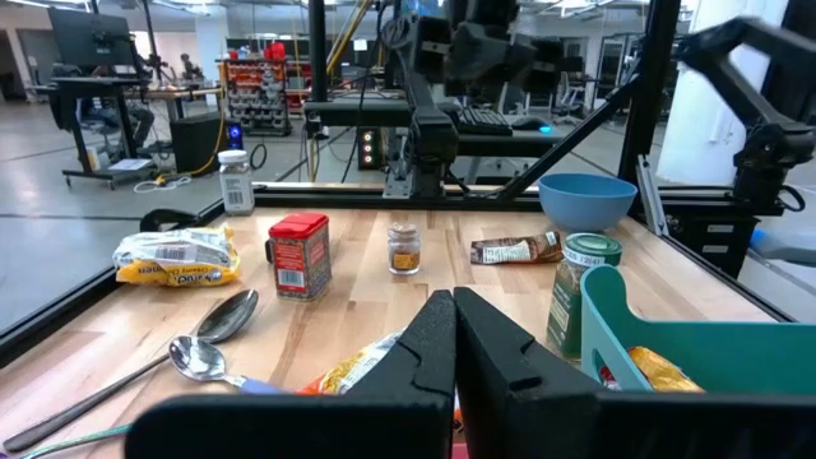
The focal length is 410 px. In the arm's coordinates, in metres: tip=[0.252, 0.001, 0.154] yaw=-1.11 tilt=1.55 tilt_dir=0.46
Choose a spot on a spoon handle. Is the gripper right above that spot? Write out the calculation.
Spoon handle: pixel (35, 434)
Spot straight below the gripper: below the picture
Gap right in the picture ≈ -0.270 m
Gap up in the picture ≈ 0.119 m
Picture right, in the arm's axes = (cos(yaw), sin(yaw)) = (cos(-1.11), sin(-1.11)) = (0.445, -0.896)
Picture up, in the arm's axes = (-sin(yaw), cos(yaw)) = (0.896, 0.445)
Move = gap right × picture right + gap up × picture up = -0.270 × (0.445, -0.896) + 0.119 × (0.896, 0.445) = (-0.014, 0.295) m
New position = tip + move = (0.252, 0.001) + (-0.014, 0.295) = (0.238, 0.296) m
Length of the move = √((-0.014)² + 0.295²) = 0.295 m
Lined up (within 0.02 m)? 0.295 ≥ 0.02, so no
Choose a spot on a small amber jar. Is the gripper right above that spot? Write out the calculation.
Small amber jar: pixel (403, 233)
Spot straight below the gripper: below the picture
Gap right in the picture ≈ -0.019 m
Gap up in the picture ≈ 0.375 m
Picture right, in the arm's axes = (cos(yaw), sin(yaw)) = (cos(-1.11), sin(-1.11)) = (0.445, -0.896)
Picture up, in the arm's axes = (-sin(yaw), cos(yaw)) = (0.896, 0.445)
Move = gap right × picture right + gap up × picture up = -0.019 × (0.445, -0.896) + 0.375 × (0.896, 0.445) = (0.328, 0.184) m
New position = tip + move = (0.252, 0.001) + (0.328, 0.184) = (0.580, 0.185) m
Length of the move = √(0.328² + 0.184²) = 0.376 m
Lined up (within 0.02 m)? 0.376 ≥ 0.02, so no
